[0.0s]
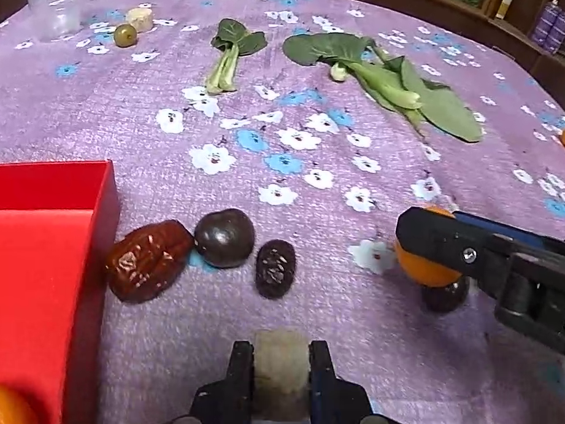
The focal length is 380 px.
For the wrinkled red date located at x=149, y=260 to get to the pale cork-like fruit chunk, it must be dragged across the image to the right.
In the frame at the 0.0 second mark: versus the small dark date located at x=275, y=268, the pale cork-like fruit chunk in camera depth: closer
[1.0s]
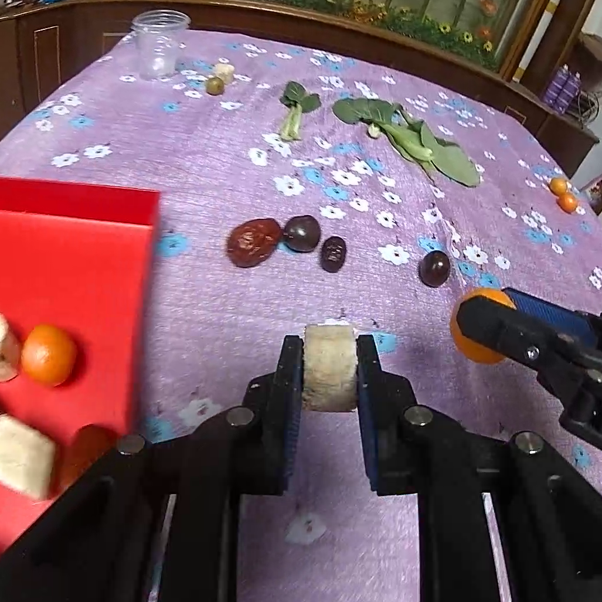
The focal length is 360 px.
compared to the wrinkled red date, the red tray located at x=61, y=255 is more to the left in this shot.
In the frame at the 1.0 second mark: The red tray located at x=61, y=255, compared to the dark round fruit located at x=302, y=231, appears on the left side in the image.
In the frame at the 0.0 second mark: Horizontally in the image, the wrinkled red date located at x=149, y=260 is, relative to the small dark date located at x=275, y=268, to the left.
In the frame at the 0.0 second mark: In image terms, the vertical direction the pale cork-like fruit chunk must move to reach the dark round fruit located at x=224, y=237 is up.
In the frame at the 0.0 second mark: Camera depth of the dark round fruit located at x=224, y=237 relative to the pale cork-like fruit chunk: farther.
